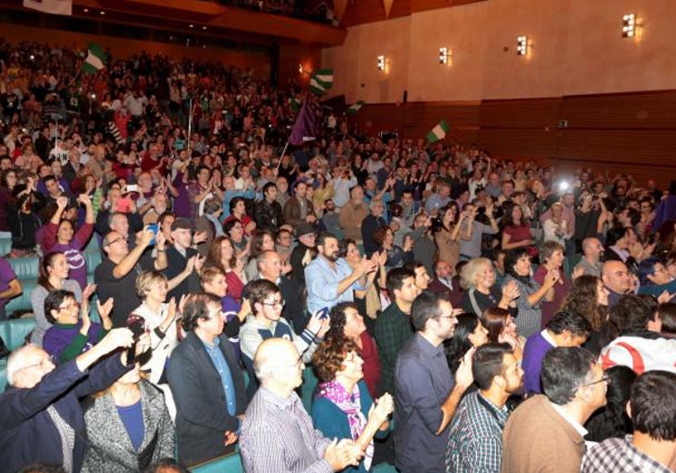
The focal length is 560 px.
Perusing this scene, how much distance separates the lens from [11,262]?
5.65m

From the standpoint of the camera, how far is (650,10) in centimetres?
1317

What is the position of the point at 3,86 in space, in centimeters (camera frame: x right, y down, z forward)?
(-850, -380, 1324)

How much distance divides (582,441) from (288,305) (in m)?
2.92

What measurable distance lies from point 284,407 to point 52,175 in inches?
229

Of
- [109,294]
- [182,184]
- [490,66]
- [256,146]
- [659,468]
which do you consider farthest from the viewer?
[490,66]

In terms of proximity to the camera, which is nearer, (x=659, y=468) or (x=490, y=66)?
(x=659, y=468)

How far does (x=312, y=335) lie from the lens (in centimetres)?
331

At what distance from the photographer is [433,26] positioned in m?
19.3

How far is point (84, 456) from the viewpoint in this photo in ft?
8.89

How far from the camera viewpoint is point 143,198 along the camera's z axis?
24.9ft

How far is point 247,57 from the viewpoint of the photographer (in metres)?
25.5

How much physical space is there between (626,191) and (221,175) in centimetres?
813

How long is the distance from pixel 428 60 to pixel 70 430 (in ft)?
62.4

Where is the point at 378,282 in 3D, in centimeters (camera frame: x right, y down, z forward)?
(37, 43, 553)

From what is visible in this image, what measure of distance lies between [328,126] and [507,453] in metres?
18.1

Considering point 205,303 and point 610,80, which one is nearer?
point 205,303

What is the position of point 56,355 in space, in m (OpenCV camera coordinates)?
(-1.69, 0.72, 3.28)

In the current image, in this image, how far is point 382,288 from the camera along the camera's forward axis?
5405 millimetres

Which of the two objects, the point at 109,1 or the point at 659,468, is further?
the point at 109,1

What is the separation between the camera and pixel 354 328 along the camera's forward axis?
3.46 meters

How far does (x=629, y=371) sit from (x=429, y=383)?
0.97 meters

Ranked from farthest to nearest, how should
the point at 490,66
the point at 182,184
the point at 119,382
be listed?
the point at 490,66
the point at 182,184
the point at 119,382
